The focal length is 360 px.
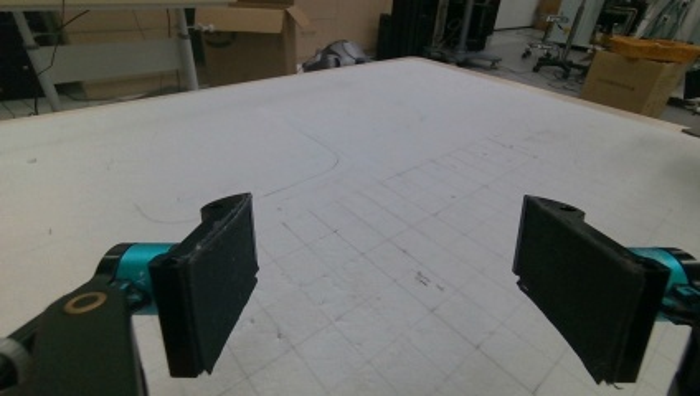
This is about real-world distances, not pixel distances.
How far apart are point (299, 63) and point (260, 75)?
52.6cm

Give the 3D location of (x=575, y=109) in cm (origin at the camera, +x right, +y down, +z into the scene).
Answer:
(26.5, -10.4, 41.9)

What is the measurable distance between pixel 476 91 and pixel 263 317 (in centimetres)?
40.8

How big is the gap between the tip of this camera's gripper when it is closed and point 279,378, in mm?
73

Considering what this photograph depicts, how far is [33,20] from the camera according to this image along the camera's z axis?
1.474 m

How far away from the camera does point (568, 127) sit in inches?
14.51

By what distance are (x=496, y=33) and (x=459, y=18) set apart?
4.439 feet

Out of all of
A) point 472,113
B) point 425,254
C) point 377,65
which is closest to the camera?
point 425,254

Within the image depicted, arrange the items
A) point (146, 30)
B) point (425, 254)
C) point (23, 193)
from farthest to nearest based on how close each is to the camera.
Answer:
point (146, 30), point (23, 193), point (425, 254)

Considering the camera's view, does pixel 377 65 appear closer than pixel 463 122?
No

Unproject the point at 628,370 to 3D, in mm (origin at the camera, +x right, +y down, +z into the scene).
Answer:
(51, 32, 65)

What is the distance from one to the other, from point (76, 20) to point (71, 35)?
2.80 inches

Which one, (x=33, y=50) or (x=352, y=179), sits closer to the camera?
(x=352, y=179)

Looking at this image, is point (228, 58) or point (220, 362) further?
point (228, 58)

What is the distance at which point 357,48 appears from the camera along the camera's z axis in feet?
8.401

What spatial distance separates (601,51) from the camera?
231.8 centimetres

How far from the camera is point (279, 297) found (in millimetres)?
165

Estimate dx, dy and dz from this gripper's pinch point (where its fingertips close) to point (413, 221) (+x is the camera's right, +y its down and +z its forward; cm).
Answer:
(2.9, 0.7, 10.5)

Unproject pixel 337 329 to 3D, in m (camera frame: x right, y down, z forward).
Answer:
(-0.005, 0.056, 0.153)

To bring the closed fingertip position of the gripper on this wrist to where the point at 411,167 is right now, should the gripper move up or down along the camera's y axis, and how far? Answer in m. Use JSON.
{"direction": "up", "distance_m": 0.031}

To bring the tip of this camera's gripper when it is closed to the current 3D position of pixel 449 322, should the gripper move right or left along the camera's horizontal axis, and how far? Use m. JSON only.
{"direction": "right", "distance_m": 0.035}

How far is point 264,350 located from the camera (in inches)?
5.59

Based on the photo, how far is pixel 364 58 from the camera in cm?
251.1

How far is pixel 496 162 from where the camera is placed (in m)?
0.292

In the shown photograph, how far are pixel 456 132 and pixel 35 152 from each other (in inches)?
13.62

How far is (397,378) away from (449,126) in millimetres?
272

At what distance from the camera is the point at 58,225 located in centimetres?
19.8
